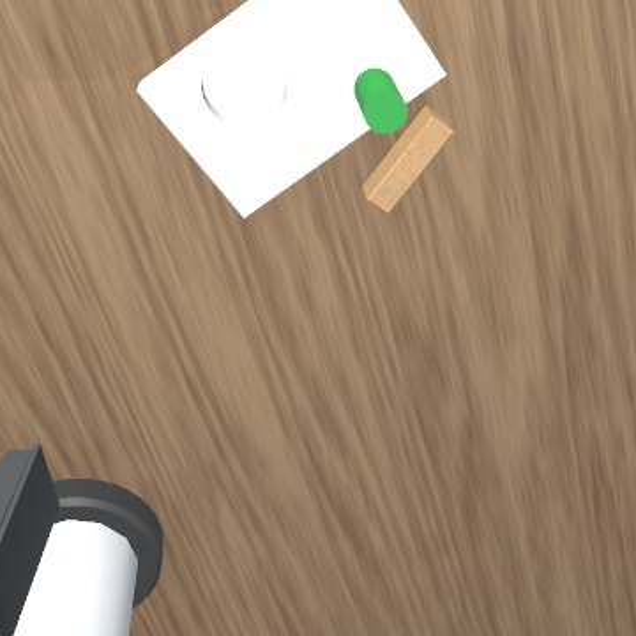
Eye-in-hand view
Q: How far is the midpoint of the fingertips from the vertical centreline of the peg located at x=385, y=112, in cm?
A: ~5 centimeters.
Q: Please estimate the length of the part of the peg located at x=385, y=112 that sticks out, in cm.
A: ~4 centimeters.
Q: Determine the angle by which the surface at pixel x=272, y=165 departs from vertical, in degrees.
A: ~90°.
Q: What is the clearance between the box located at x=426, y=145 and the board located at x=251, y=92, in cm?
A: ~1 centimeter.
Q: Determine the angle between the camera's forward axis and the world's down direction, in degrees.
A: ~28°.
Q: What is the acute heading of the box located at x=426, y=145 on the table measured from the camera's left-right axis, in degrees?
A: ~54°.
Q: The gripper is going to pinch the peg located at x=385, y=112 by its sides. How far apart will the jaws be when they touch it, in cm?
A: ~2 centimeters.
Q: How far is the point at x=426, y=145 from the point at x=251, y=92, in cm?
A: ~8 centimeters.
